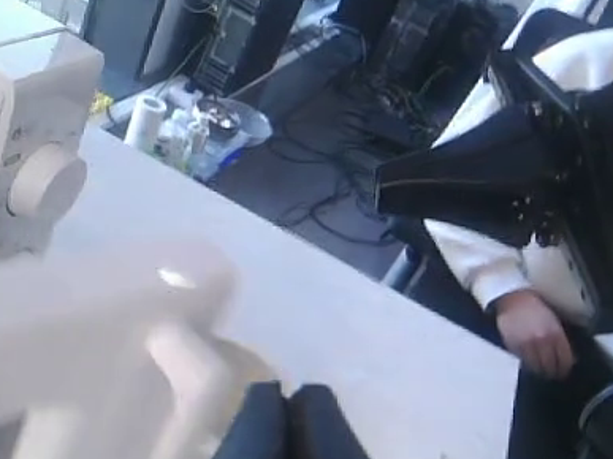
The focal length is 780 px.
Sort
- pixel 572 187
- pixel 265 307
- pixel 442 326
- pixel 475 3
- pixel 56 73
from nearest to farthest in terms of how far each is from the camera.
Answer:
pixel 572 187 < pixel 56 73 < pixel 265 307 < pixel 442 326 < pixel 475 3

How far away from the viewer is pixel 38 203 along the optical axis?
16.66 inches

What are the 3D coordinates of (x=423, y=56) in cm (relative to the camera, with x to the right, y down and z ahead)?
(58.1, -86.1, 390.5)

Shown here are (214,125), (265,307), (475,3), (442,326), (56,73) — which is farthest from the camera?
(475,3)

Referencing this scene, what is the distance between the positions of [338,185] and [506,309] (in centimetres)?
208.7

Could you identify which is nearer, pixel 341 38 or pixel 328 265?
pixel 328 265

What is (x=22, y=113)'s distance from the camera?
0.388 m

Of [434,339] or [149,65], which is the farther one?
[149,65]

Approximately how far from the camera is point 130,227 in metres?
0.797

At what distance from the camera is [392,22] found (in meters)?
3.874

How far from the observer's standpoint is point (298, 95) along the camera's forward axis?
361.4 centimetres

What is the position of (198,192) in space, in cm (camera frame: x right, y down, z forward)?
(-12.6, -4.4, 90.7)

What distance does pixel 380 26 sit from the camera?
3902 millimetres

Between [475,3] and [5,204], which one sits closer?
[5,204]

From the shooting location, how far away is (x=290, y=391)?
26.13 inches

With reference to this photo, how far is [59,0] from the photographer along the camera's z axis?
2685mm

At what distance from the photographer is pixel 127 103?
8.506ft

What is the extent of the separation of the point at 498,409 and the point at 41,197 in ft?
1.628

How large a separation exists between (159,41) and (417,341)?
7.540 feet

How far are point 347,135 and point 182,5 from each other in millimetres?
1003

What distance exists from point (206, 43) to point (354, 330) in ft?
8.051

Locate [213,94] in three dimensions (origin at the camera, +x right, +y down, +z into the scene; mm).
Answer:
(-365, -529, 3035)

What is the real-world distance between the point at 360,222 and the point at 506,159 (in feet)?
8.344
